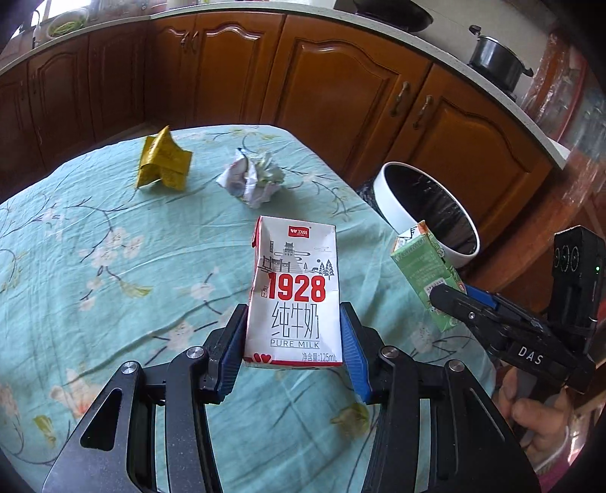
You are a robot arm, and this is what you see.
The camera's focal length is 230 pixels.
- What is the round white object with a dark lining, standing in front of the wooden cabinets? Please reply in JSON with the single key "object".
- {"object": "waste bin"}
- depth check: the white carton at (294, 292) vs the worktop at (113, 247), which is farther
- the worktop
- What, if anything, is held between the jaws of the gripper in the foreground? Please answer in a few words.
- A white and red milk carton.
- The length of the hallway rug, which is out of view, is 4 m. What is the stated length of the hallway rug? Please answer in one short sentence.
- The stated length of the hallway rug is 4 m.
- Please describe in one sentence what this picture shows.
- In a kitchen with brown wooden cabinets, a gripper holds a carton above a table covered with a light blue floral cloth, while a second, hand-held gripper holds a green carton near a lined bin.
